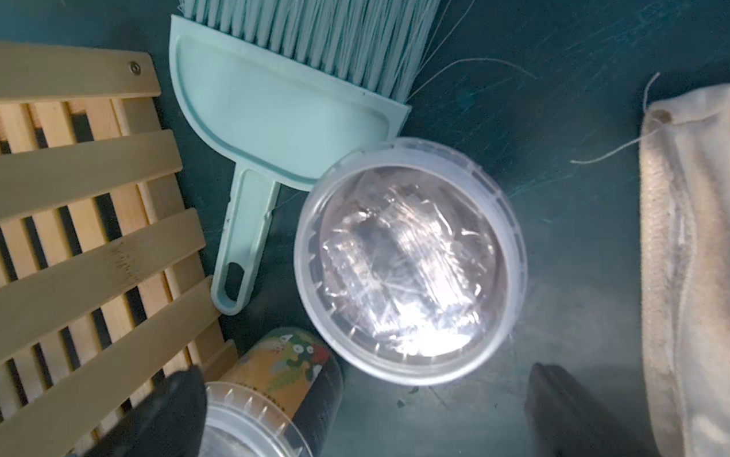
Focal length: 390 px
range to the seed container @ (409, 261): 0.117m.
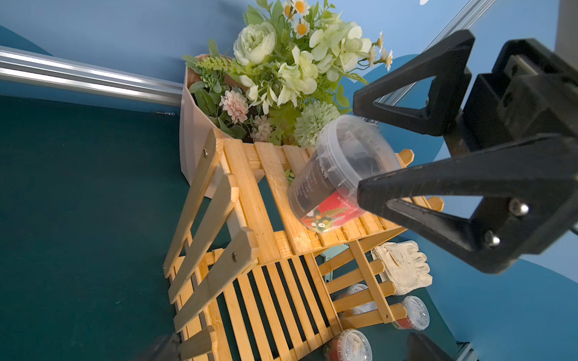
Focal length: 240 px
range to pixel (195, 185): 0.206m.
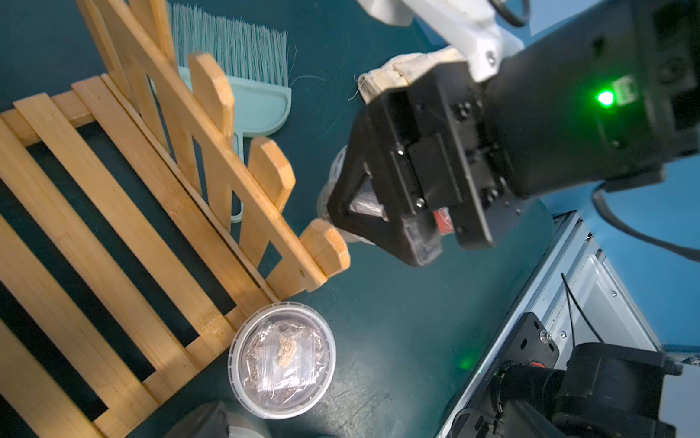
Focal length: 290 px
range to the brush @ (260, 105): 0.294m.
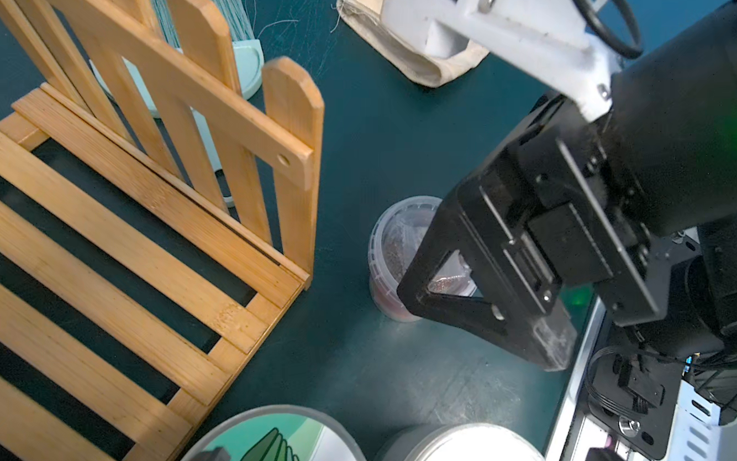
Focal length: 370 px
range to the cup @ (398, 253): 0.206m.
